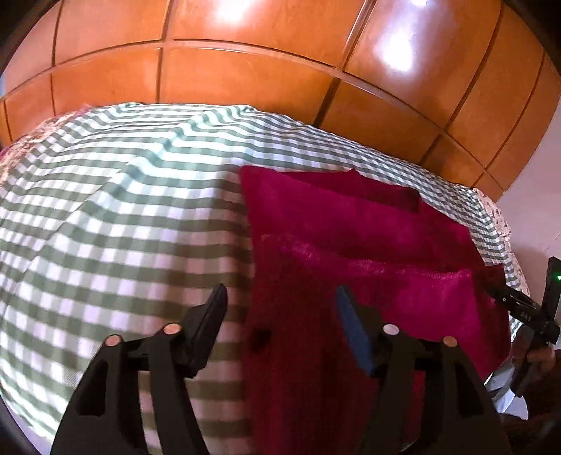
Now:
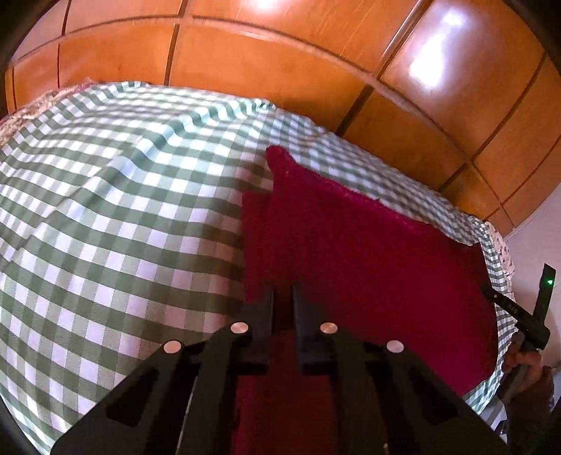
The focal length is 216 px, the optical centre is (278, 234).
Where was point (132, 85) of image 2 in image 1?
[128, 105]
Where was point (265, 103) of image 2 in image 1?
[248, 107]
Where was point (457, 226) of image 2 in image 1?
[440, 192]
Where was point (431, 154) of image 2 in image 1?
[405, 130]
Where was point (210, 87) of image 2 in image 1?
[198, 99]
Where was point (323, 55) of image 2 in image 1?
[291, 58]
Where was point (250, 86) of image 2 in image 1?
[232, 94]
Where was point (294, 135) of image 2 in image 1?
[275, 130]
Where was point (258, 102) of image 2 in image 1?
[242, 107]
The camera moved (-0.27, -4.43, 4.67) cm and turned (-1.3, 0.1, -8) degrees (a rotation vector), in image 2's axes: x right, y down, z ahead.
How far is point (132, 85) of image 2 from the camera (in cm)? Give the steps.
Match in image 1: (128, 105)
Lens distortion: too large to triangulate
Depth: about 27.2 cm
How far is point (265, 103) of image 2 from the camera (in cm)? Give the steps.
Match in image 1: (248, 107)
Lens distortion: too large to triangulate
Depth: about 34.9 cm
